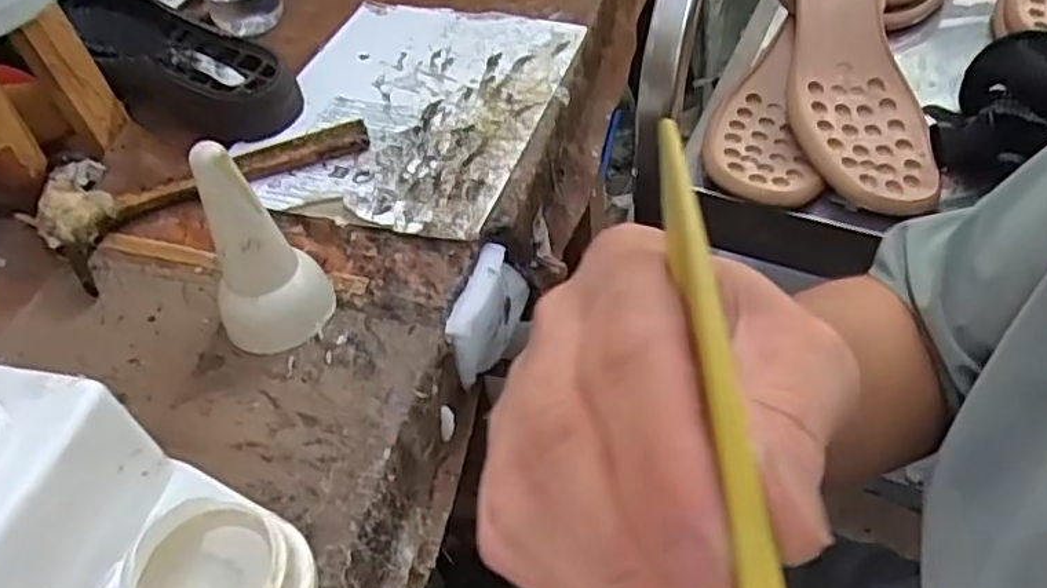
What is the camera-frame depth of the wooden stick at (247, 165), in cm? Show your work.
Edges: (96, 223), (369, 135)
True size across the view: about 22.1 cm
Size in pixels = sqrt((369 - 96)^2 + (223 - 135)^2) = 287 px
Focal length: about 780 px
Depth = focal length * true size / size in pixels = 780 * 22.1 / 287 = 60.1 cm
